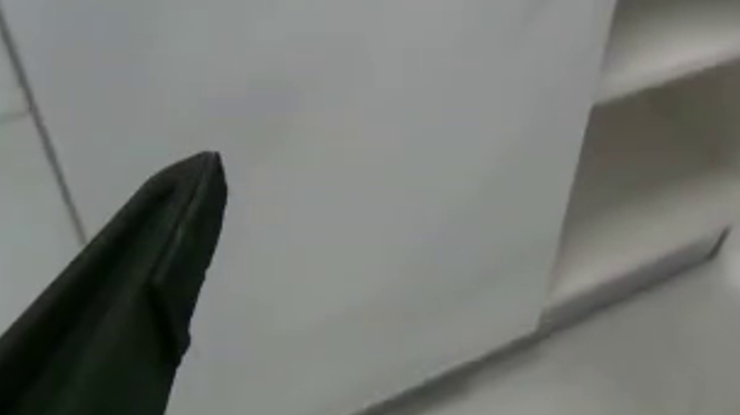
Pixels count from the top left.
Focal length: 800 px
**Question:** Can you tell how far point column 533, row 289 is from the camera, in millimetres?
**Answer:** 784 mm

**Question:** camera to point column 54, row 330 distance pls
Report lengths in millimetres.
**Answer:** 95 mm

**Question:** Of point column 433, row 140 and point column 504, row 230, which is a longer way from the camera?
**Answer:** point column 504, row 230

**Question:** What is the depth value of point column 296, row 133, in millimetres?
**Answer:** 516 mm

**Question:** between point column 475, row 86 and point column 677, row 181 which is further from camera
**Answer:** point column 677, row 181

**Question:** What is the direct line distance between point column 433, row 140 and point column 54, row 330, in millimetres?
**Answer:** 494 mm

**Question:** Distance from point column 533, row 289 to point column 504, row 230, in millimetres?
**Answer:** 117 mm

